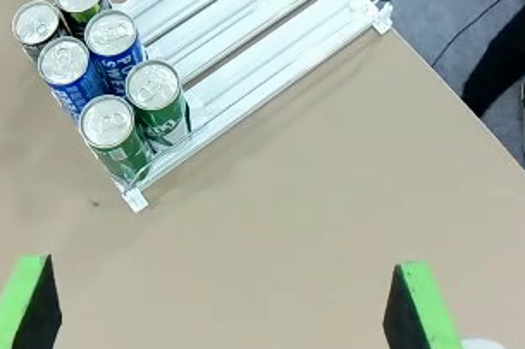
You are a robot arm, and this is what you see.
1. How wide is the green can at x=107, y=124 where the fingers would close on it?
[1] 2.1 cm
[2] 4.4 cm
2
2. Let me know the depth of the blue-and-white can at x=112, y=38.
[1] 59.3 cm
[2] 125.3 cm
1
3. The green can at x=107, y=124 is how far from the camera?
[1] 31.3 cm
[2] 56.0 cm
2
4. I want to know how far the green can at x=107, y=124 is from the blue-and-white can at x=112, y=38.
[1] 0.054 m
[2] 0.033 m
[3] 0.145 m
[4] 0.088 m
4
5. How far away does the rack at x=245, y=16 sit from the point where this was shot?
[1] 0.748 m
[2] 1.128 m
1
